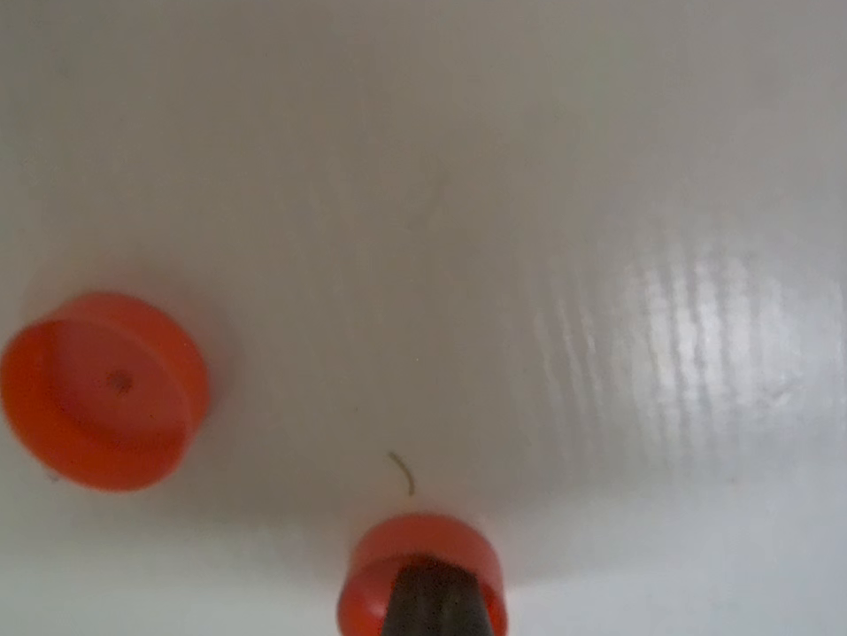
Query: Would the small red cap at (x=99, y=372) go between two walls 6 cm apart? Reply YES or NO.
Result: YES.
